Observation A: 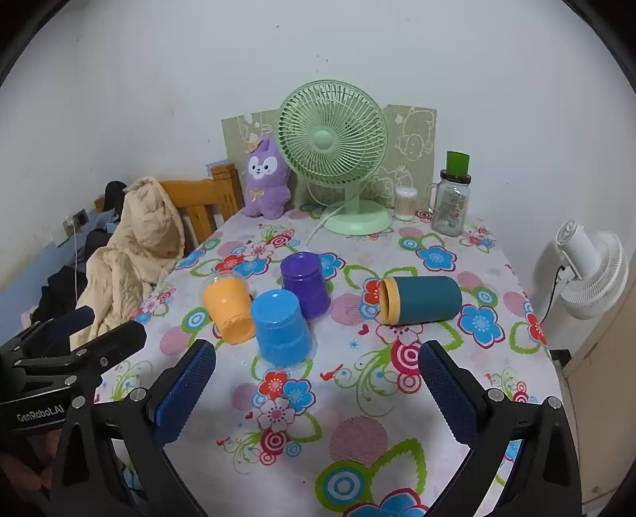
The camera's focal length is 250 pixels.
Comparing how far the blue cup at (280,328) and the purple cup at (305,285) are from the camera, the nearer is the blue cup.
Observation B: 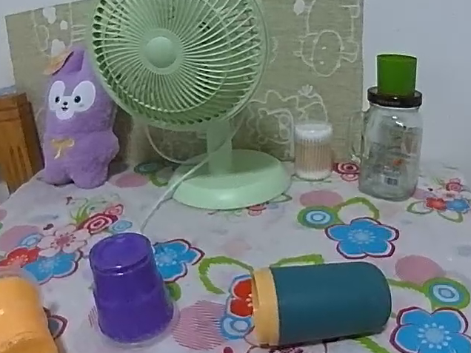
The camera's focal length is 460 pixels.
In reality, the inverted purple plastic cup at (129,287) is 5.9 cm wide.
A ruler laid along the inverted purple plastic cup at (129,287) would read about 9.3 cm.
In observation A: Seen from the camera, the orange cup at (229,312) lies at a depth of 29.1 cm.
